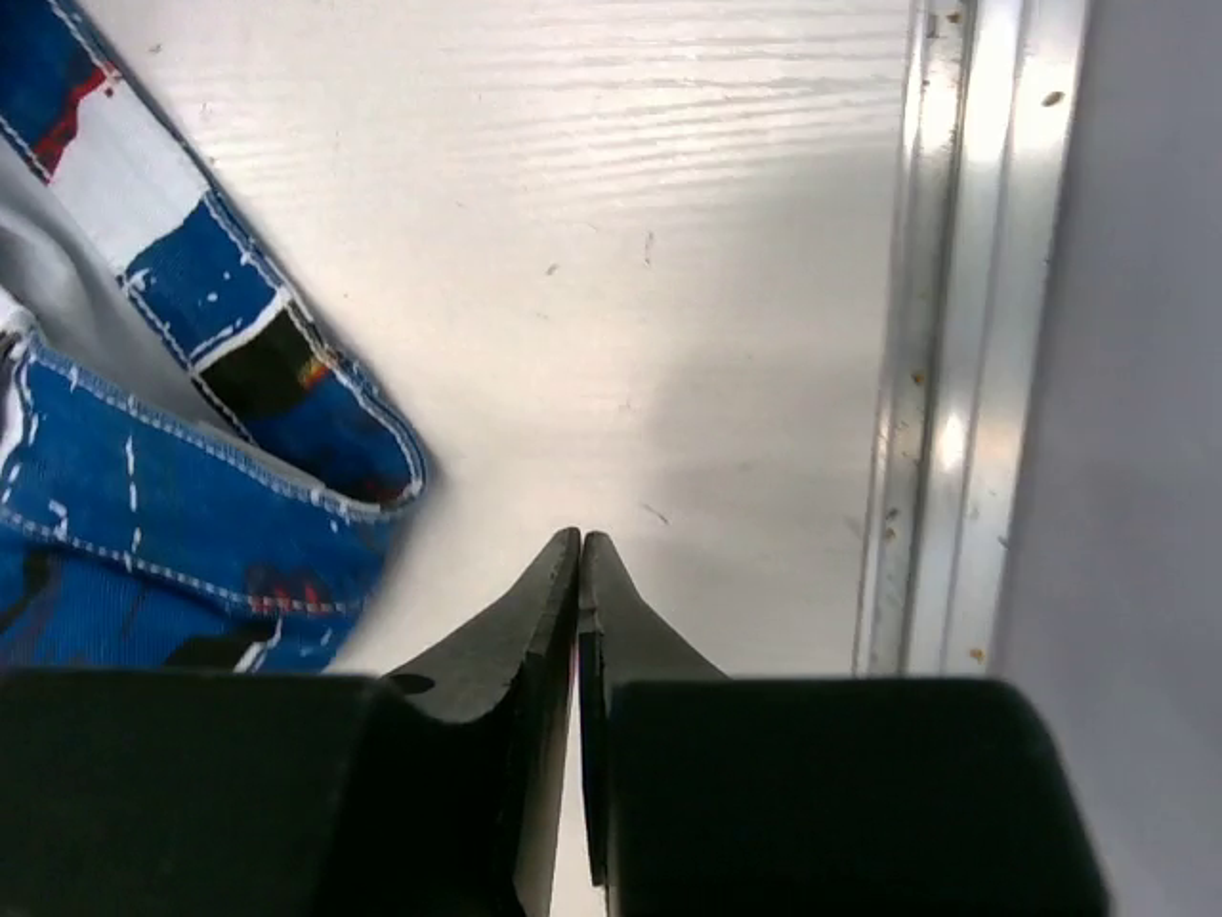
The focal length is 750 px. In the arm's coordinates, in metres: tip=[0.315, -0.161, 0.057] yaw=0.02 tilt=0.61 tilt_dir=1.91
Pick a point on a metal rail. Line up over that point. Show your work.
Metal rail: pixel (944, 384)
Spot straight below the gripper: (625, 480)
Error right in the image ≈ 0.073 m
Error up in the image ≈ 0.029 m
Image right, in the arm's axes = (cos(yaw), sin(yaw)) = (cos(0.02), sin(0.02)) = (1.000, 0.020)
Image up, in the arm's axes = (-sin(yaw), cos(yaw)) = (-0.020, 1.000)
Move = error right * image right + error up * image up = 0.073 * (1.000, 0.020) + 0.029 * (-0.020, 1.000) = (0.072, 0.030) m
New position = tip + move = (0.315, -0.161) + (0.072, 0.030) = (0.387, -0.131) m
Distance to move = sqrt(0.072^2 + 0.030^2) = 0.078 m
Lined up already (within 0.02 m)? 0.078 >= 0.02, so no
